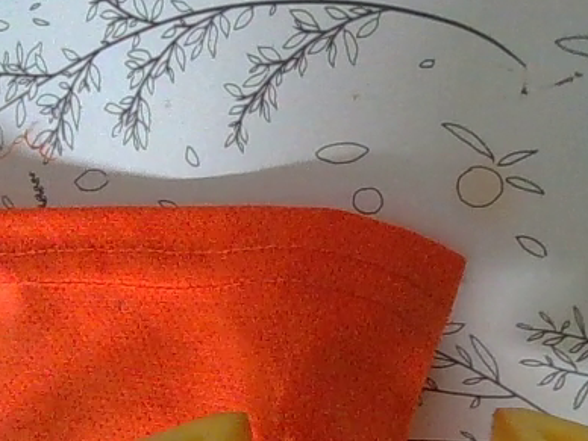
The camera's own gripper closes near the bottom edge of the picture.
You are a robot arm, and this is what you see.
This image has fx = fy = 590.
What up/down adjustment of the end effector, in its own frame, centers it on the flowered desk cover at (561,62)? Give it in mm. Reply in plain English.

Move the gripper 52mm up.

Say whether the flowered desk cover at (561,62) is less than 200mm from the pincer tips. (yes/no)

Yes.

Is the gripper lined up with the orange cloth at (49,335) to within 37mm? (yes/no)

No.

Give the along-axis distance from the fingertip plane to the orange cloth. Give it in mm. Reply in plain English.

The orange cloth is 37mm ahead.

